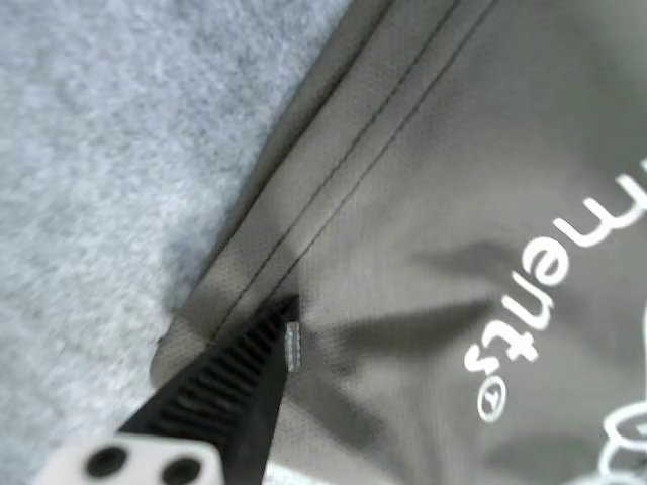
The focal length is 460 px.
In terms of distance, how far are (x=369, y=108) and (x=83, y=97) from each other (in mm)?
71

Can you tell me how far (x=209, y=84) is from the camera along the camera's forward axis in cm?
11.3

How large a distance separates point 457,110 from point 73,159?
101 millimetres

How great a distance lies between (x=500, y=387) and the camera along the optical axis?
0.506 ft

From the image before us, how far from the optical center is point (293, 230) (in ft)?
0.413

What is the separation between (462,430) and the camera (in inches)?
6.16

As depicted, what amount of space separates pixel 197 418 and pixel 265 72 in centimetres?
8.0

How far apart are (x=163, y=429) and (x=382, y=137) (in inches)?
3.32

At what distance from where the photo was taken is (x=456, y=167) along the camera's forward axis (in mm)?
127

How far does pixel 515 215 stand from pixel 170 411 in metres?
0.106

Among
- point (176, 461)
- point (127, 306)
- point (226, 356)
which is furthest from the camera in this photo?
point (127, 306)

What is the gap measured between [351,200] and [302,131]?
0.022 meters

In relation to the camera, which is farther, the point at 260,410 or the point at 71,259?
the point at 71,259

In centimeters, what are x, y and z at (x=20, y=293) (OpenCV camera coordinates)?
(-8.6, 1.6, 13.5)

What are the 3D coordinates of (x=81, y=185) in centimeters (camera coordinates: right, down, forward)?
(-6.2, -1.4, 12.2)

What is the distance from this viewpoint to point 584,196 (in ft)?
0.443

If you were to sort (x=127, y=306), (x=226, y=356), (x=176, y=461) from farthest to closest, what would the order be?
(x=127, y=306) → (x=226, y=356) → (x=176, y=461)

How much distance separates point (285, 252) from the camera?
0.127m

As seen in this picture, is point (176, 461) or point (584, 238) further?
point (584, 238)

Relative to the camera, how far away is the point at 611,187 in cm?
13.4

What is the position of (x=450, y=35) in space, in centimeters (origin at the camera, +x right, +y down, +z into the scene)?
(3.3, -5.0, 11.4)

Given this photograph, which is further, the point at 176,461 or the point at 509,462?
the point at 509,462

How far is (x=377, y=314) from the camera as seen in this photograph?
139 mm
